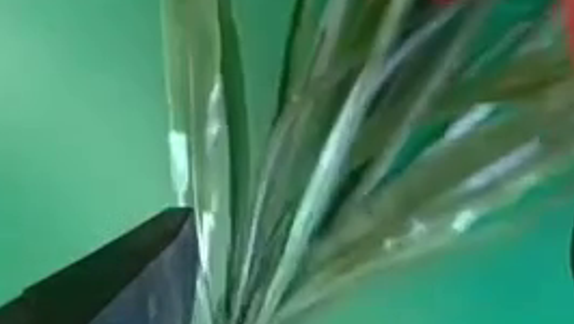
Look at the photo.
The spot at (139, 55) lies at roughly 17.0 cm from the camera.
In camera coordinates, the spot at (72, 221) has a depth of 20.4 cm.
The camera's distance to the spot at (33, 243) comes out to 21.4 cm.
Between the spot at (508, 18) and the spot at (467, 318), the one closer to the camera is the spot at (508, 18).
